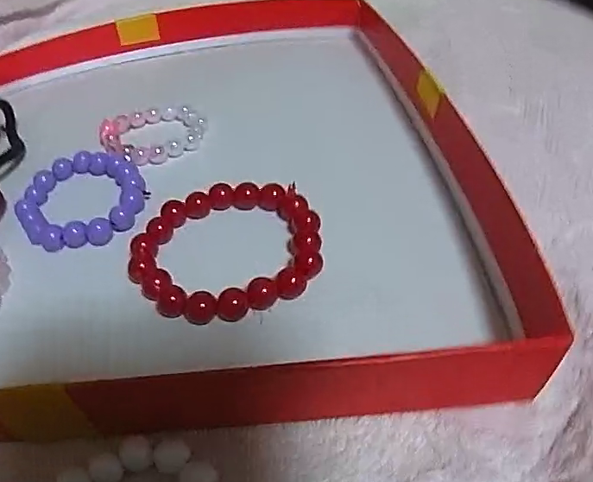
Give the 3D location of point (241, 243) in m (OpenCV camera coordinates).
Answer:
(-0.018, 0.001, 0.179)

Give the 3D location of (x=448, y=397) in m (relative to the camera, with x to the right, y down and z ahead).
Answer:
(0.041, 0.039, 0.132)

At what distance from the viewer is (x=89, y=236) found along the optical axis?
18.0cm

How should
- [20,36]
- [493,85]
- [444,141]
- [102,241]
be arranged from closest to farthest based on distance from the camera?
[102,241], [444,141], [493,85], [20,36]

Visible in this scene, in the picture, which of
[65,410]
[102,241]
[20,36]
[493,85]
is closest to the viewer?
[65,410]

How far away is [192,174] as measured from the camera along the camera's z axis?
0.691 ft

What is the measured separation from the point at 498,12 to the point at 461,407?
0.421 metres

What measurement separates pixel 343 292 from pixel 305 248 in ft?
0.061

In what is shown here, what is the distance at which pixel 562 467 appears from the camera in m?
0.123

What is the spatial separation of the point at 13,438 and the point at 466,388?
4.94 inches

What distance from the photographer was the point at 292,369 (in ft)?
0.380

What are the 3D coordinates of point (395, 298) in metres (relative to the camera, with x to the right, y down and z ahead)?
(0.031, 0.017, 0.163)

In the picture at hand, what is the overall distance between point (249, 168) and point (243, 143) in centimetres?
2.0

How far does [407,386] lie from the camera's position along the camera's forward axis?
0.126m

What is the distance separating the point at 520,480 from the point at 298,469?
6.1 centimetres

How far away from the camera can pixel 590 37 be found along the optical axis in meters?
0.420

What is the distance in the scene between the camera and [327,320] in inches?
6.14

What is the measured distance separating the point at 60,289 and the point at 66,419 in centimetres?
6.0

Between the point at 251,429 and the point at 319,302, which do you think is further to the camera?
the point at 319,302

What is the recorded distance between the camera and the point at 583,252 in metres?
0.196

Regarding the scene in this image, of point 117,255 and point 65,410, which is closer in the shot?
point 65,410

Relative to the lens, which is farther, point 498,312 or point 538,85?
point 538,85

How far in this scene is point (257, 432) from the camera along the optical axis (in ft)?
0.430
